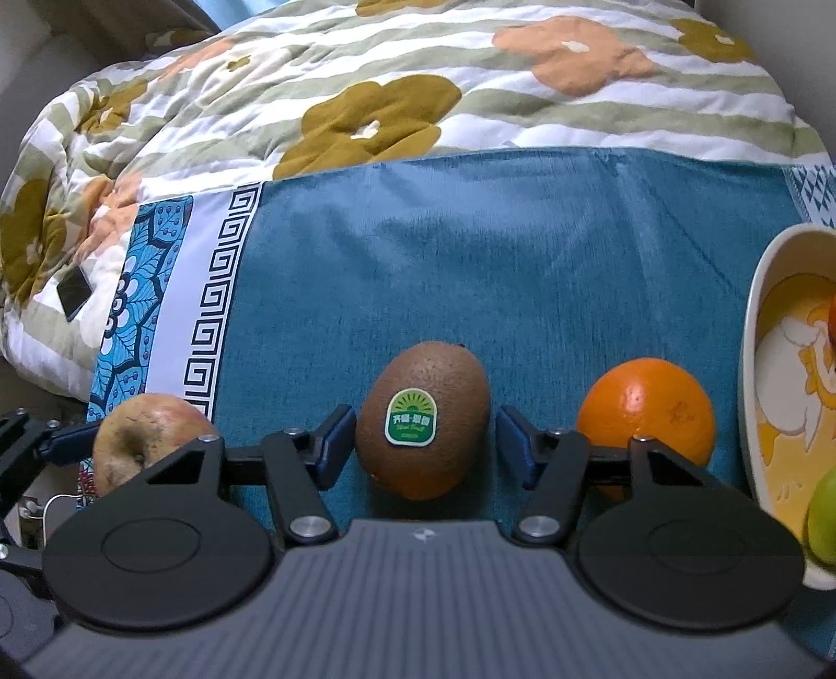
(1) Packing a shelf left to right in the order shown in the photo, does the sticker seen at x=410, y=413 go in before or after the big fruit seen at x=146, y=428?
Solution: after
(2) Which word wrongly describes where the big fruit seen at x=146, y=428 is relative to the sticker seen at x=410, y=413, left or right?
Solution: right
